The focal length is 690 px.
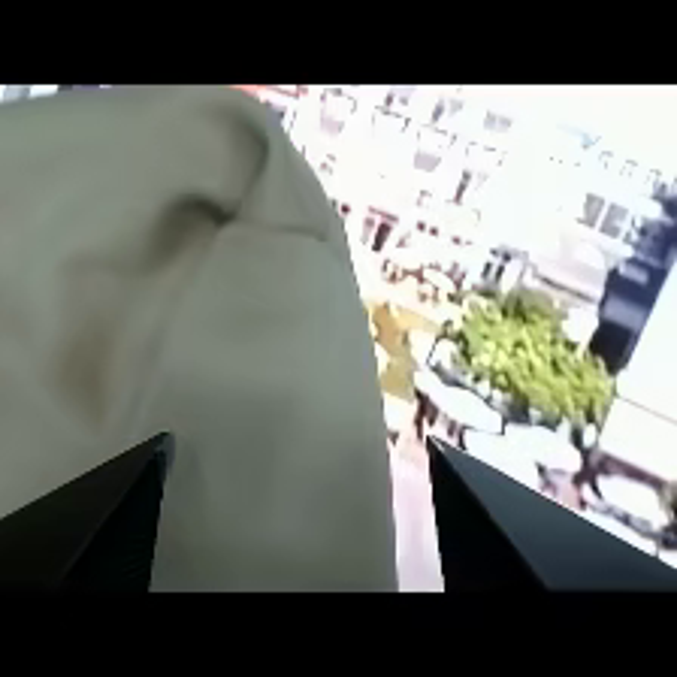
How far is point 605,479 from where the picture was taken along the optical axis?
22.0cm

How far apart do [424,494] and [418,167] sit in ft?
0.349

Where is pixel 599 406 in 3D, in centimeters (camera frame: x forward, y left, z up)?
(21.8, -9.6, -1.0)

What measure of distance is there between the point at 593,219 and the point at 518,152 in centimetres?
3.1

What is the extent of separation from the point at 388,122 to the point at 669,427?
131mm

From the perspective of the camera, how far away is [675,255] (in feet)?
0.692

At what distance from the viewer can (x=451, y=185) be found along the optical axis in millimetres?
221

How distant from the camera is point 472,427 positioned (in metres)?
0.226

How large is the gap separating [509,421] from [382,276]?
63 millimetres

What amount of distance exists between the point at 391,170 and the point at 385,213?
14 mm

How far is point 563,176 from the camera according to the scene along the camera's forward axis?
0.214m

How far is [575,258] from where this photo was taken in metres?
0.216

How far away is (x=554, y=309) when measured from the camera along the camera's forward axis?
0.717 ft

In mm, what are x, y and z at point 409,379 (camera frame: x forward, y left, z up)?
(230, -38, -1)

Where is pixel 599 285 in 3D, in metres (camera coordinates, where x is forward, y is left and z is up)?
(0.215, -0.095, 0.028)

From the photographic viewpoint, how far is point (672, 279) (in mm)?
212

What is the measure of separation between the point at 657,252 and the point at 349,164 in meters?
0.099

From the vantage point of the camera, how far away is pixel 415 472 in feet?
0.756
